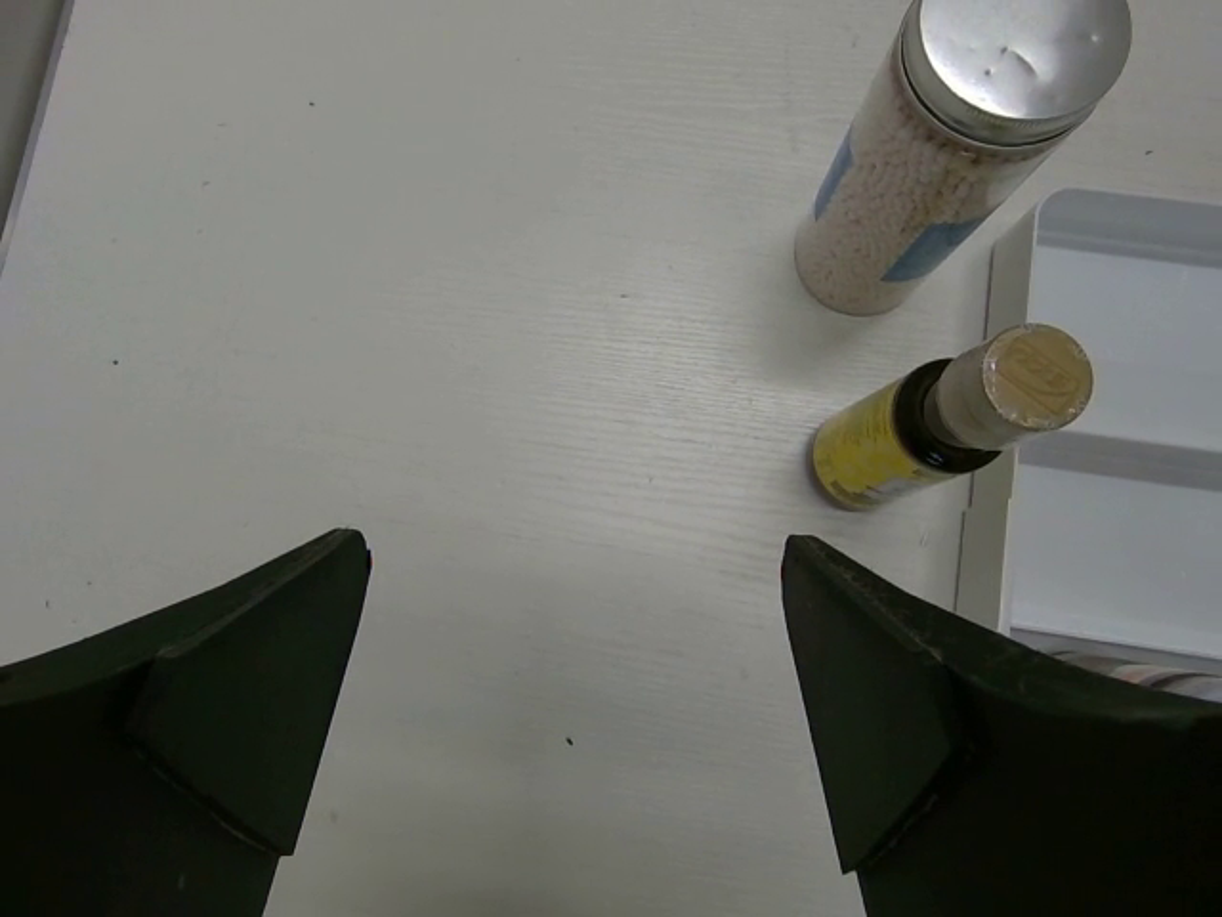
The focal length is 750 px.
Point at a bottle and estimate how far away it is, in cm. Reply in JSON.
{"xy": [930, 428], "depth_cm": 21.8}
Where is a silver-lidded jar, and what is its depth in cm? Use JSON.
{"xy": [982, 86], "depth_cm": 19.9}
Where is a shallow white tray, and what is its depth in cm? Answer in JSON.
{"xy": [1093, 530], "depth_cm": 31.9}
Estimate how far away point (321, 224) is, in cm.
36.1
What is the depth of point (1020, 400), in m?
0.183
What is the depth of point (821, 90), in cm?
36.0
